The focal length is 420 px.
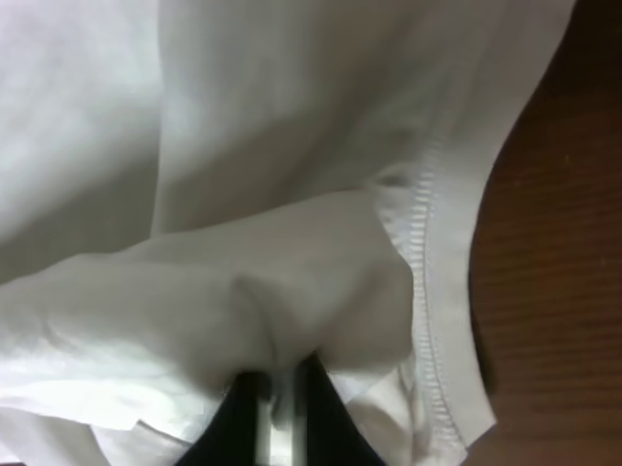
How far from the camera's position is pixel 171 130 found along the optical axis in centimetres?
13.0

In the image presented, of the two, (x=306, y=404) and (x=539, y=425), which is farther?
(x=539, y=425)

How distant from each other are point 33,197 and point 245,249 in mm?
98

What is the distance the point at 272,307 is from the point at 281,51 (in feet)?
0.243

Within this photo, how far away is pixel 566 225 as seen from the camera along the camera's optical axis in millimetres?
143

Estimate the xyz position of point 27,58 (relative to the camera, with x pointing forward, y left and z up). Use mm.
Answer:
(130, 93, 57)

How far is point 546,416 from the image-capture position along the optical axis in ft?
0.559

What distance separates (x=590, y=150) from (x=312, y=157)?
0.278 feet

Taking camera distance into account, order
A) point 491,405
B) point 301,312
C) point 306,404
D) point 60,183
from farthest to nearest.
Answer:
1. point 491,405
2. point 60,183
3. point 301,312
4. point 306,404

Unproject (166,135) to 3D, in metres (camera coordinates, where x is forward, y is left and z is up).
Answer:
(0.131, 0.046, 0.031)

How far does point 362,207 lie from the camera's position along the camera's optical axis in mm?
131

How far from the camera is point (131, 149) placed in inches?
5.54

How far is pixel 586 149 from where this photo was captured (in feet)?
0.439

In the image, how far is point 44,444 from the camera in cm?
17.0

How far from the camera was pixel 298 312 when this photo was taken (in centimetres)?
10.0

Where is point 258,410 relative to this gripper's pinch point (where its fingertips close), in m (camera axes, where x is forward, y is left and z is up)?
(-0.014, 0.003, 0.000)

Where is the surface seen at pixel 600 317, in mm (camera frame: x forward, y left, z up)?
(154, -101, -30)

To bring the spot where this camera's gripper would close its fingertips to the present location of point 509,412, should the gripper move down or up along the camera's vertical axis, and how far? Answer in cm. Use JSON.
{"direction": "down", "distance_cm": 3.7}

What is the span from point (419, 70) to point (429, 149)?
23mm

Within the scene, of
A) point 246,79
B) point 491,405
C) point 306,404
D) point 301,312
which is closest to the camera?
point 306,404

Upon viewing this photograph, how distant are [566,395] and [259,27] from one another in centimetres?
17.1

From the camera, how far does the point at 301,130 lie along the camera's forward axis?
131 millimetres

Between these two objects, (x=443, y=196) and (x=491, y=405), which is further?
(x=491, y=405)

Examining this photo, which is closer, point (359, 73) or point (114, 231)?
point (359, 73)

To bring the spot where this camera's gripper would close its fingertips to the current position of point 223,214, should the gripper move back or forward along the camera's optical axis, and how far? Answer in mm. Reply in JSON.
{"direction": "forward", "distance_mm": 44}

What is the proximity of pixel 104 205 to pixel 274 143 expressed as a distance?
6.9cm

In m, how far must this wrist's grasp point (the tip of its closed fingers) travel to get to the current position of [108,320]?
0.055
